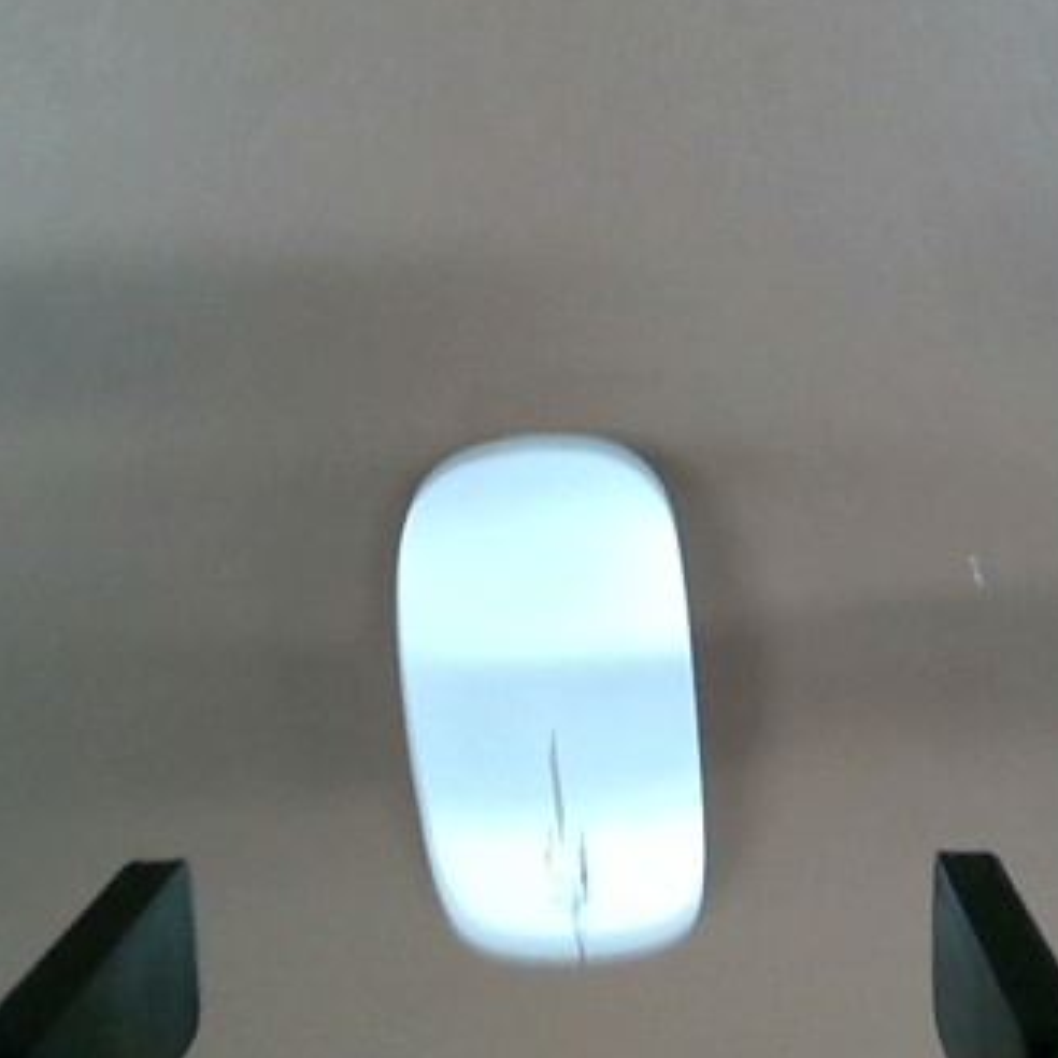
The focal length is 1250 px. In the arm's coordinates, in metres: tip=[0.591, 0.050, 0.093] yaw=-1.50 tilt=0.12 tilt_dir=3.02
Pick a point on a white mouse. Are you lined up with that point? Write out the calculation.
White mouse: at (543, 601)
Where the gripper would land: (609, 616)
Error right in the picture ≈ -0.013 m
Error up in the picture ≈ 0.003 m
Picture right, in the arm's axes = (cos(yaw), sin(yaw)) = (cos(-1.50), sin(-1.50)) = (0.071, -0.997)
Picture up, in the arm's axes = (-sin(yaw), cos(yaw)) = (0.997, 0.071)
Move = error right · picture right + error up · picture up = -0.013 · (0.071, -0.997) + 0.003 · (0.997, 0.071) = (0.002, 0.013) m
Target = tip + move = (0.591, 0.050) + (0.002, 0.013) = (0.593, 0.063) m
Distance to move = √(0.002² + 0.013²) = 0.013 m
Lined up (within 0.02 m)? 0.013 < 0.02, so yes
